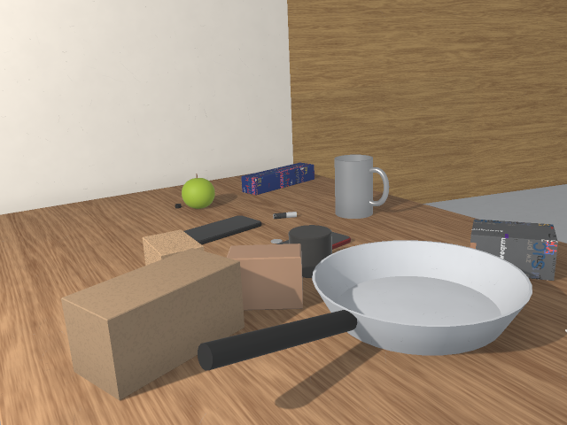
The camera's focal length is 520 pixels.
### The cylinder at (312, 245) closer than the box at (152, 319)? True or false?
false

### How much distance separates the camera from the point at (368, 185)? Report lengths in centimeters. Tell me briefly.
95.9cm from the camera.

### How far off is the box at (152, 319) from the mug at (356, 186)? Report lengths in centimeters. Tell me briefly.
Looks like 54.9cm.

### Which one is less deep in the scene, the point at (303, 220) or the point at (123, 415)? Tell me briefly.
The point at (123, 415).

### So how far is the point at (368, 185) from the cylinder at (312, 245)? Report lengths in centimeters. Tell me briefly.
My estimate is 29.8cm.

